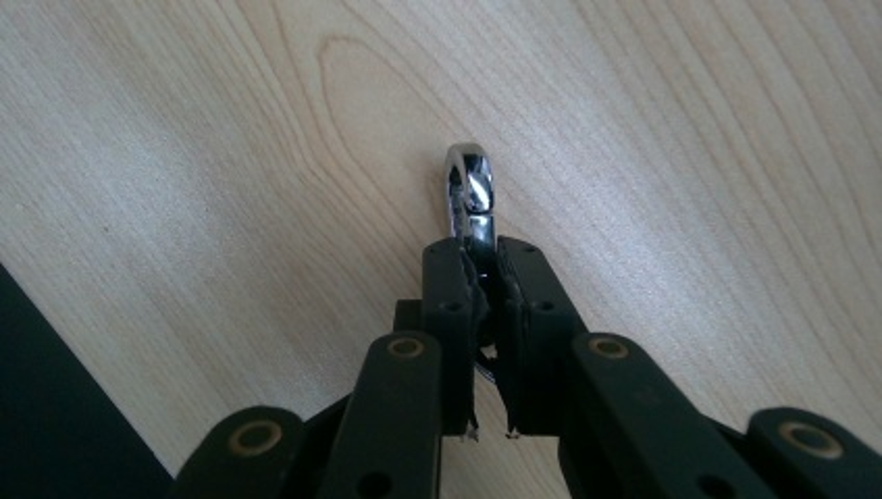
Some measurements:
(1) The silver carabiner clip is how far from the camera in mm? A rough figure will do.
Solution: 82
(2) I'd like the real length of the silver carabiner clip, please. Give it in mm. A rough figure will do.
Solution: 23
